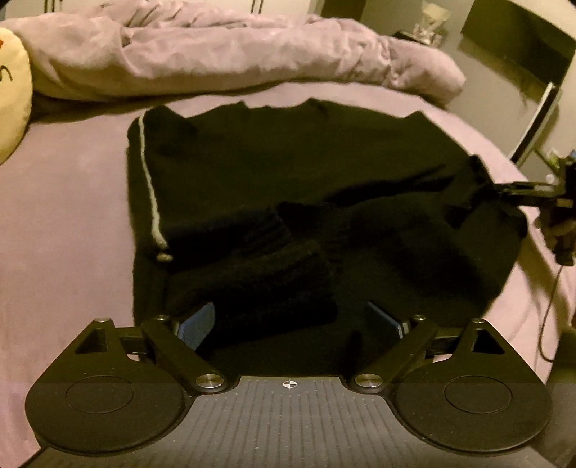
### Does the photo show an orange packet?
no

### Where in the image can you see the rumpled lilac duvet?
(229, 54)

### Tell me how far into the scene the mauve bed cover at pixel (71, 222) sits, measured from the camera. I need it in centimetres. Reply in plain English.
About 20cm from the camera.

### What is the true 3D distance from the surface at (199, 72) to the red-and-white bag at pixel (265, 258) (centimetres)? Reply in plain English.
There isn't a red-and-white bag in this view.

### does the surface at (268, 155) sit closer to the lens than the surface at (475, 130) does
yes

